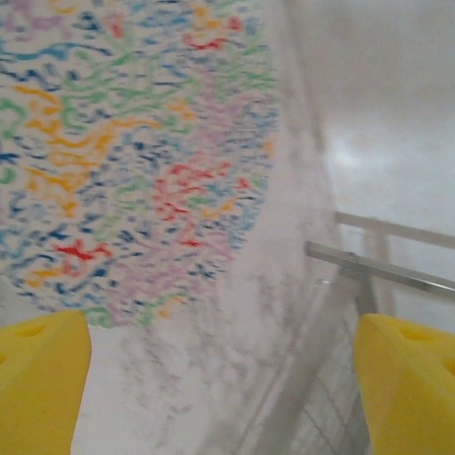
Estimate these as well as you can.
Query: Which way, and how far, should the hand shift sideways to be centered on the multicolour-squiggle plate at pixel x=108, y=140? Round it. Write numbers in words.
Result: left by six centimetres
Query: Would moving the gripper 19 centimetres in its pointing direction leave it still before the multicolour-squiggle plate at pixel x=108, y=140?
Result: no
